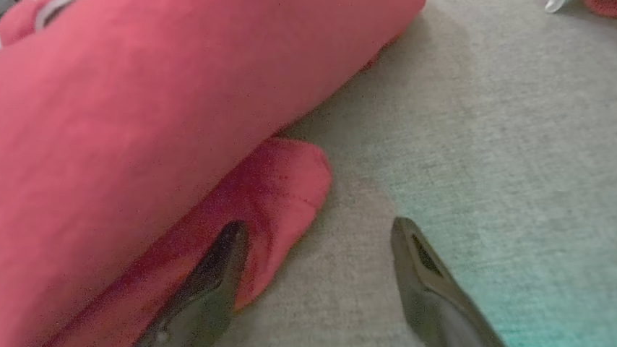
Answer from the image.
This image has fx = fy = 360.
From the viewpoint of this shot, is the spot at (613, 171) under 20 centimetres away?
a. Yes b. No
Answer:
a
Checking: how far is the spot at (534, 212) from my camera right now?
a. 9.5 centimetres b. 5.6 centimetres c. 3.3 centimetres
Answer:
a
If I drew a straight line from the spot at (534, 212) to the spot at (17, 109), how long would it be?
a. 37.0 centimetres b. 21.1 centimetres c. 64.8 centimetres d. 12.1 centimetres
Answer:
d
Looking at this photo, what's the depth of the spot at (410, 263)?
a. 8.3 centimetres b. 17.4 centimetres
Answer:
a
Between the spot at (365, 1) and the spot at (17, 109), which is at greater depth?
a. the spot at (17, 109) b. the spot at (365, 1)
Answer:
b
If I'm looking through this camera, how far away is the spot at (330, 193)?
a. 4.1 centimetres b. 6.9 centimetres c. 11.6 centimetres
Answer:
c
